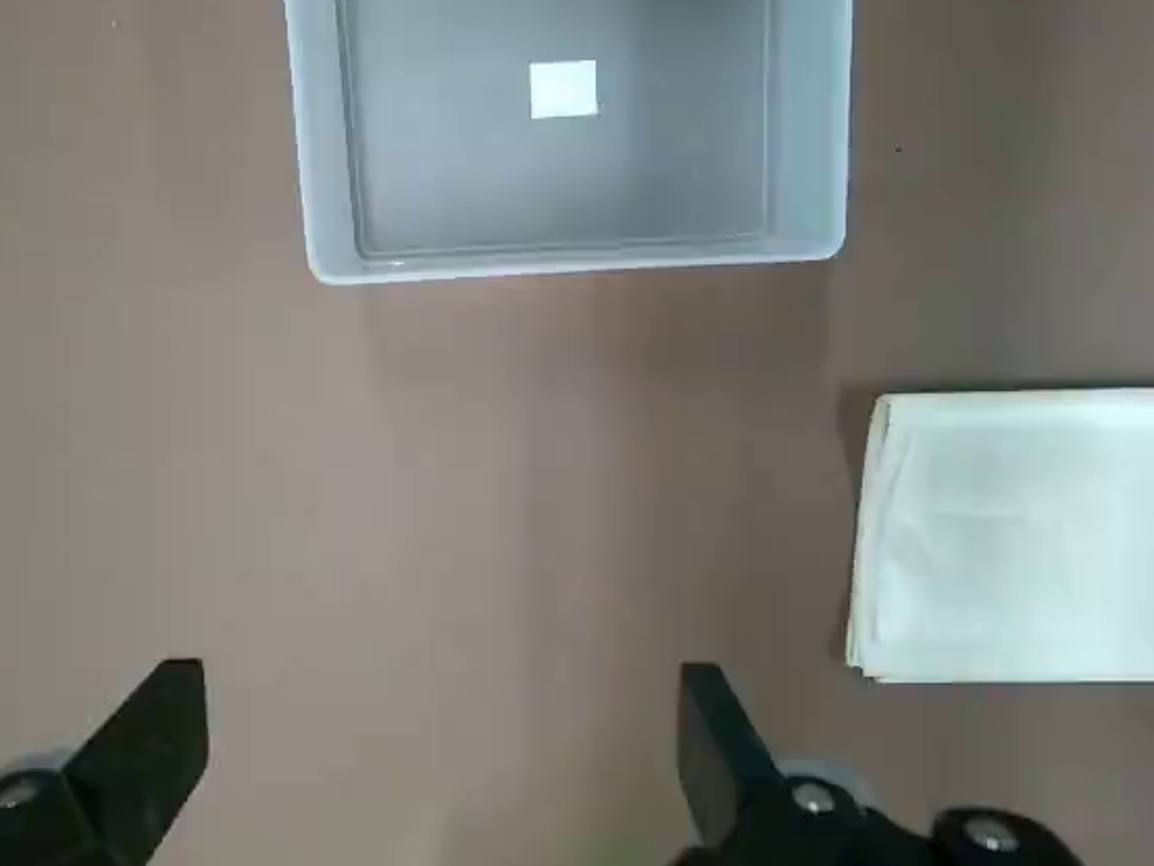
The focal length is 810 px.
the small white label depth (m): 0.56
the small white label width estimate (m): 0.04
